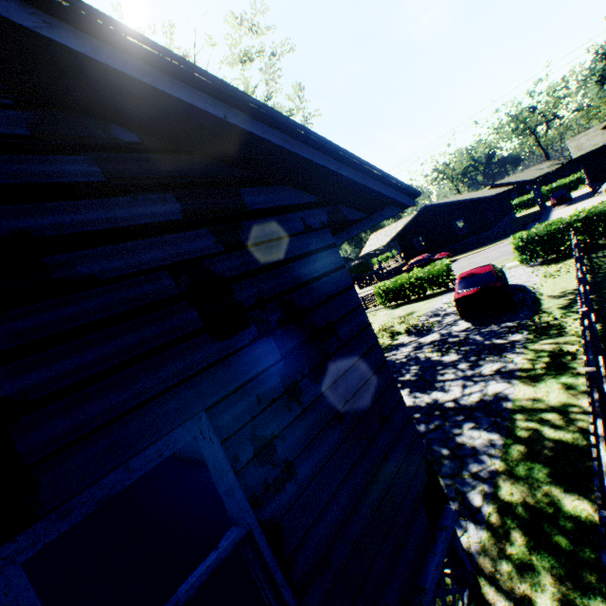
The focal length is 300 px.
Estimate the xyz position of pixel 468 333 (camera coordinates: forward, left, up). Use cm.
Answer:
(1088, -593, -110)

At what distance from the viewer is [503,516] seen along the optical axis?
4172 millimetres

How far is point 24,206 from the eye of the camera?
1561mm

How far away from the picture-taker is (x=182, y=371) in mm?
1878

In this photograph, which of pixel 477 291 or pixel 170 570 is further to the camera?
pixel 477 291

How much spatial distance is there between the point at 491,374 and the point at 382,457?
622 cm

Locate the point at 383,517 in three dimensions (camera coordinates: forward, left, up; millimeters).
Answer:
(2736, -731, -1937)

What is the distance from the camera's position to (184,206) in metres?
2.19

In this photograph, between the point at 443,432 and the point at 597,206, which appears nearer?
the point at 443,432

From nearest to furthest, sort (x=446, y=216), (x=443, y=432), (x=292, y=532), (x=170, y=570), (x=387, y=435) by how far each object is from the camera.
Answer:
(x=292, y=532) → (x=387, y=435) → (x=170, y=570) → (x=443, y=432) → (x=446, y=216)

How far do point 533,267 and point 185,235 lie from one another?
60.3 ft

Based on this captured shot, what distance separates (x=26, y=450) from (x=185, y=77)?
209 centimetres

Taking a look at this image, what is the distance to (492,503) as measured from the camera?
174 inches

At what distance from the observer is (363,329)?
10.8 feet

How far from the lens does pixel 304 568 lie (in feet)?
6.83

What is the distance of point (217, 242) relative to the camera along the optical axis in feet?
7.55

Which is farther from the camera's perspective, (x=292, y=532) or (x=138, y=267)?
(x=292, y=532)

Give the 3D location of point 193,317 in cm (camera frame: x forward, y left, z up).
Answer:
(202, 73, -10)

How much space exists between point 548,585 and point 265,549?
351cm

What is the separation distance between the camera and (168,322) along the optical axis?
1898 mm

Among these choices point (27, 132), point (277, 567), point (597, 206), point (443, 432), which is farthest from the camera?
point (597, 206)

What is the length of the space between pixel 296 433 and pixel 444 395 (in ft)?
21.7

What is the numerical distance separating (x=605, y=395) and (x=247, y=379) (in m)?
5.12
